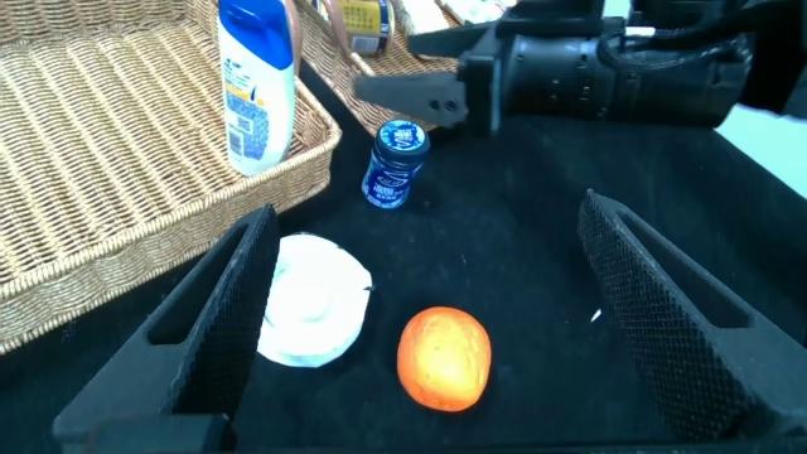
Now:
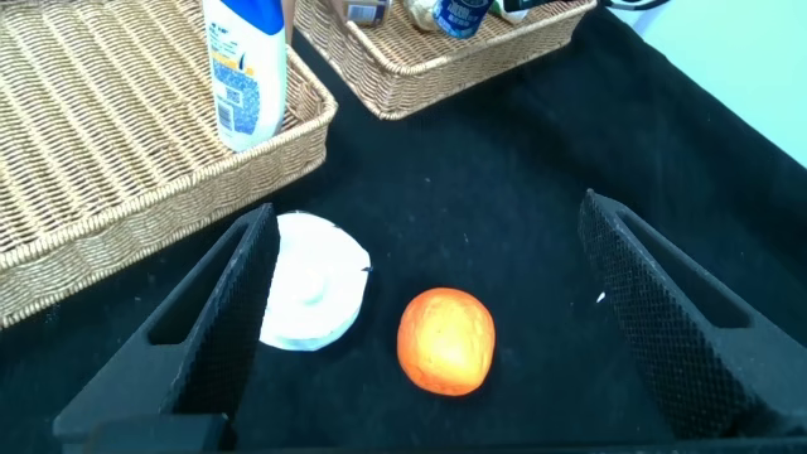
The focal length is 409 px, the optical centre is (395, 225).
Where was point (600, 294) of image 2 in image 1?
[595, 313]
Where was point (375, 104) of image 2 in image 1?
[377, 130]
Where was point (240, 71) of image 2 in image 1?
[251, 102]
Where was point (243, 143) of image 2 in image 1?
[252, 167]
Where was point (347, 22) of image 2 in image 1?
[351, 53]
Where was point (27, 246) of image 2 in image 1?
[51, 265]
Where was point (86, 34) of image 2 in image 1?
[106, 65]
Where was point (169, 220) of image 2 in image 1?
[181, 240]
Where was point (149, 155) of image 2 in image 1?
[162, 179]
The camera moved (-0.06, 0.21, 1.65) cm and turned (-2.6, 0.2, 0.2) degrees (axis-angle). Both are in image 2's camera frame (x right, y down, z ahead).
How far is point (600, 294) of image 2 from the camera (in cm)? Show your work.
Same point in image 1: (595, 313)
Lens distortion: small
With the camera's turn undone = (595, 313) rotated by (2.6, -0.2, -0.2) degrees = (592, 293)
Disparity in x = 592 - 600 = -8 px, too small to triangulate
Depth ≈ 40.4 cm
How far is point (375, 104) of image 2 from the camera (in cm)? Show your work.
Same point in image 1: (377, 130)
Lens distortion: small
With the camera's turn undone = (377, 130) rotated by (2.6, -0.2, -0.2) degrees = (375, 110)
Disparity in y = 110 - 104 = 6 px, too small to triangulate
Depth ≈ 44.0 cm
